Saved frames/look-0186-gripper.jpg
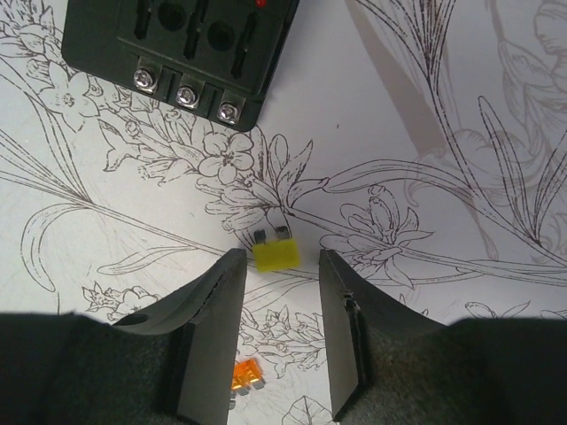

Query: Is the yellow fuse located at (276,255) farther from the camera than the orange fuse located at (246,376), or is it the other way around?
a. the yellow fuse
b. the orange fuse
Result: b
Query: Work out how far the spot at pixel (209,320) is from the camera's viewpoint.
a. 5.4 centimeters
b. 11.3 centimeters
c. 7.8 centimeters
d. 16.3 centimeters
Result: c
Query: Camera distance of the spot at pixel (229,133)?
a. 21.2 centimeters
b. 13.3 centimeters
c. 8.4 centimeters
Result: b
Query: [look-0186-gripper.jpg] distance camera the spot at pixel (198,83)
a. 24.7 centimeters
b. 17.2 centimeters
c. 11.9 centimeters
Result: c
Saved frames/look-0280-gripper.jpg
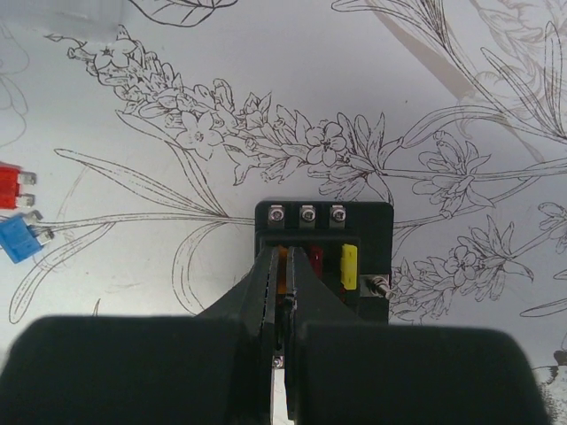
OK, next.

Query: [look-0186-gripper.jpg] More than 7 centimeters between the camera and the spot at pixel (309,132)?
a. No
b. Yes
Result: b
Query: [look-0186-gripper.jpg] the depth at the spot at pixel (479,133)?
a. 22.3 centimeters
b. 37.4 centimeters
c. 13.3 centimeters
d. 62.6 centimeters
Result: c
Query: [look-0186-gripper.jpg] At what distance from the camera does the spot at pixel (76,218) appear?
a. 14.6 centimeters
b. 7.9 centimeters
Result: a
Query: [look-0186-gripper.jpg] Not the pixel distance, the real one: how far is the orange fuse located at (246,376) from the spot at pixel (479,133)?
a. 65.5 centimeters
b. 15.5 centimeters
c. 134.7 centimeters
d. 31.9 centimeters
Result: b
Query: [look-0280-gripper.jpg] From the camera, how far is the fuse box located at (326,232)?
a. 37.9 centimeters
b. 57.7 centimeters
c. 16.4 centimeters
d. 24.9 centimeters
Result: c
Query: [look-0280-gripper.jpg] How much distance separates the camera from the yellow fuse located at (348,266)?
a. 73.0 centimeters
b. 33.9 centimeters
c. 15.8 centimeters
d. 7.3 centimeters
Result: c
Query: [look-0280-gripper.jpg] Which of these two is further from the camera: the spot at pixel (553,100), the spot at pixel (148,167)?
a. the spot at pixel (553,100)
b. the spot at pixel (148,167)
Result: a
